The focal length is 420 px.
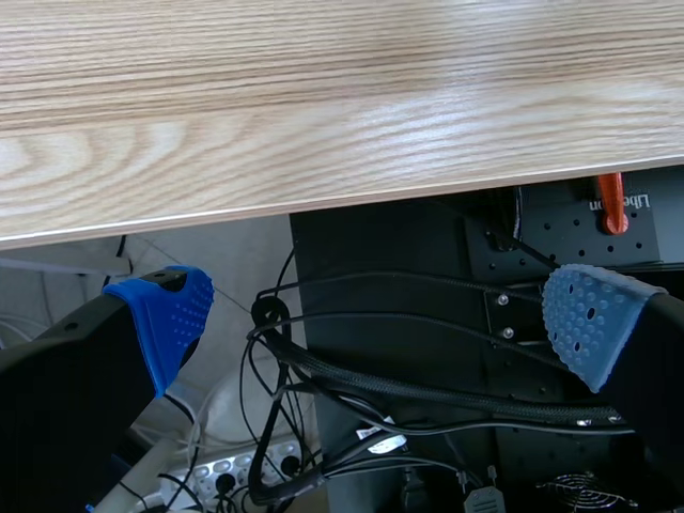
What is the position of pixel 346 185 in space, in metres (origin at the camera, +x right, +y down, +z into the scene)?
(0.001, -0.029, 0.154)

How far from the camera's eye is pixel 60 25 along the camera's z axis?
146mm

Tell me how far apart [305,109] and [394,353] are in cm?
28.1

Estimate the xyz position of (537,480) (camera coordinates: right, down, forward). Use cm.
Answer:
(17.7, 19.8, 38.3)

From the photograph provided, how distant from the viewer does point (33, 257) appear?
54.8 centimetres

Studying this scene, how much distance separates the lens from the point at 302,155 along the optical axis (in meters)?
0.152

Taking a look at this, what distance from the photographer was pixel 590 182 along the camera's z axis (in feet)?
1.337

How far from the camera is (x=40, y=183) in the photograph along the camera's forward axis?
0.466 ft

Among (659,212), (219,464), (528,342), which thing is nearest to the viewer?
(528,342)

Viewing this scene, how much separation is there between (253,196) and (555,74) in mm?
127

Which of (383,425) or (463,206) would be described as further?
(463,206)

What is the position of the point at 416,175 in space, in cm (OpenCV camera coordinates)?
(2.7, -3.3, 15.7)

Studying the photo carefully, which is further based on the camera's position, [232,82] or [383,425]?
[383,425]

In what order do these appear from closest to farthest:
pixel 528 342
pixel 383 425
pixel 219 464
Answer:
pixel 383 425, pixel 528 342, pixel 219 464

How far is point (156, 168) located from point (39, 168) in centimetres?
3.9

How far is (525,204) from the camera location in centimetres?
39.7

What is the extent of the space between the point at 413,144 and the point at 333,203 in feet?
0.121

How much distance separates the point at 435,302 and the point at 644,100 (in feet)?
0.829

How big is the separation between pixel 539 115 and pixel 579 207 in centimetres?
28.3

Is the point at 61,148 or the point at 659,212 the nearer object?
the point at 61,148

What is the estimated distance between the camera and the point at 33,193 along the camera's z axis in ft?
0.465

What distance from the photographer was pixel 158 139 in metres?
0.147

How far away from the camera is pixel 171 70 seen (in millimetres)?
149
